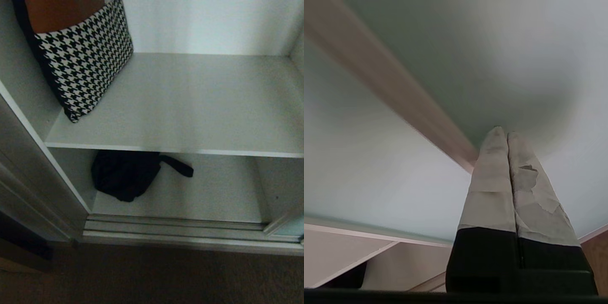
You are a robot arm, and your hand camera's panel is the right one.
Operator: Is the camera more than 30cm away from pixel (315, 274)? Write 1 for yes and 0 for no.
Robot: 1
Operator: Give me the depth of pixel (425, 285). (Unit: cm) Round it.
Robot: 92cm
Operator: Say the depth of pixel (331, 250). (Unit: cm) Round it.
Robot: 52cm
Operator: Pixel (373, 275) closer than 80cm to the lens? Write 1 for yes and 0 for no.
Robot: 0
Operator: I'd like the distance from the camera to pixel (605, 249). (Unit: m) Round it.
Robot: 0.83m
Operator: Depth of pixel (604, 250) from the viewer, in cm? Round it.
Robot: 83cm
